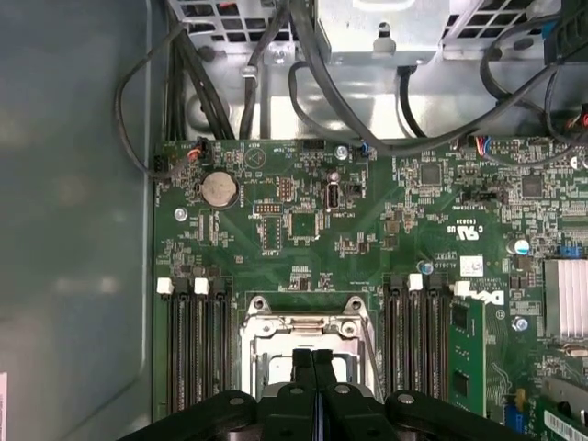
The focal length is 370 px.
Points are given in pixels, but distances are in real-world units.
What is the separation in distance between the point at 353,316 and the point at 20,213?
160 millimetres

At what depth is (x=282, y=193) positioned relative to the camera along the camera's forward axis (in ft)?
0.701

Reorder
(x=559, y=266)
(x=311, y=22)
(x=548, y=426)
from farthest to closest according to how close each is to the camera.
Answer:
(x=559, y=266)
(x=548, y=426)
(x=311, y=22)

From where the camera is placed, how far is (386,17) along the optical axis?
0.133 meters

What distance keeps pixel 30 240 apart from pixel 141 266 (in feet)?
0.279

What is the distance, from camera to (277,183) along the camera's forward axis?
21.4cm

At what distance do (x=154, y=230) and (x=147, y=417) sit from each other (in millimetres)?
108

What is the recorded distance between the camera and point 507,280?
20.7 centimetres

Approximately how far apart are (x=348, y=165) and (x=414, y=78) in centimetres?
7.4

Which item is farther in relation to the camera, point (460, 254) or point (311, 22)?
point (460, 254)

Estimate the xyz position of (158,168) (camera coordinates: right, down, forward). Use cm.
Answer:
(-7.6, -3.2, 20.8)

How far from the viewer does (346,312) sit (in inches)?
8.16

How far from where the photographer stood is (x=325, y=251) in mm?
211

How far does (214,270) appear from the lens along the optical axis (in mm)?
211

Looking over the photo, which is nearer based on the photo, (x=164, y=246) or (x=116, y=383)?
(x=116, y=383)

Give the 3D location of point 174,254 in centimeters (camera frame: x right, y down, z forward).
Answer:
(-6.9, 1.8, 21.4)

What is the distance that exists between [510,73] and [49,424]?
0.297m

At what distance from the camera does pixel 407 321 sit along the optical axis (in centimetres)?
20.5

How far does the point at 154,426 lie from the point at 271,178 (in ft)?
0.485

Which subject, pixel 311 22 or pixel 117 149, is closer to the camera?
pixel 311 22

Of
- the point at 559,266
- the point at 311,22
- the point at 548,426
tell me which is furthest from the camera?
the point at 559,266

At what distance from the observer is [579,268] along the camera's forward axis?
19.5 cm

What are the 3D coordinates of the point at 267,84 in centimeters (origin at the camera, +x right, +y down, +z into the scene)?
(-1.5, -8.9, 23.2)
